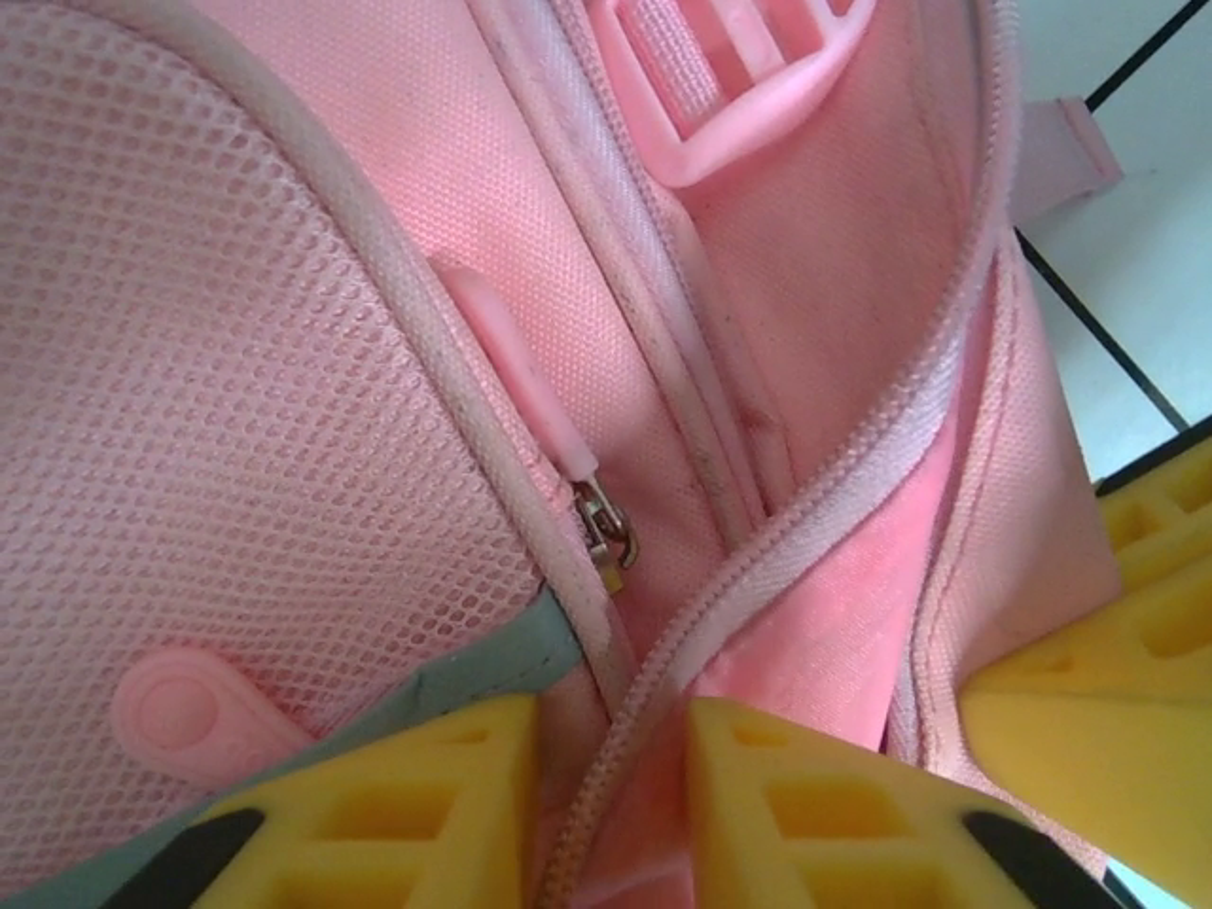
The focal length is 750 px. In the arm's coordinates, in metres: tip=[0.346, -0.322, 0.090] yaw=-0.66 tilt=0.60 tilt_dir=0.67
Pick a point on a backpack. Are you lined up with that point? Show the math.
Backpack: pixel (249, 379)
Going straight down, the gripper lands at: (613, 731)
Gap right in the picture ≈ -0.042 m
Gap up in the picture ≈ 0.041 m
Picture right, in the arm's axes = (cos(yaw), sin(yaw)) = (cos(-0.66), sin(-0.66)) = (0.790, -0.613)
Picture up, in the arm's axes = (-sin(yaw), cos(yaw)) = (0.613, 0.790)
Move = gap right · picture right + gap up · picture up = -0.042 · (0.790, -0.613) + 0.041 · (0.613, 0.790) = (-0.008, 0.058) m
Goal = tip + move = (0.346, -0.322) + (-0.008, 0.058) = (0.338, -0.264) m
Distance to move = √((-0.008)² + 0.058²) = 0.059 m
Lined up (within 0.02 m)? 0.059 ≥ 0.02, so no
